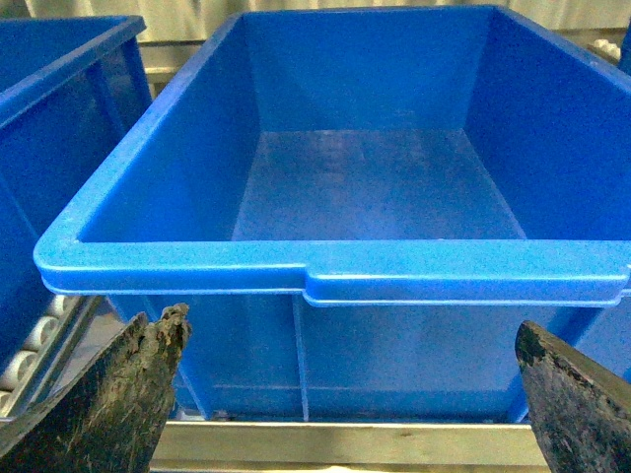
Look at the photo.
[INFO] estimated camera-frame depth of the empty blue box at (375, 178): 512 millimeters
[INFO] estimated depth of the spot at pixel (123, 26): 488 millimeters
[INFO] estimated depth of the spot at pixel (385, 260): 145 millimeters
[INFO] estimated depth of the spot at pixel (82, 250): 155 millimeters
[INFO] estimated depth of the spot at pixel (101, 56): 431 millimeters
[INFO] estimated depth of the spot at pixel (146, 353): 84 millimeters
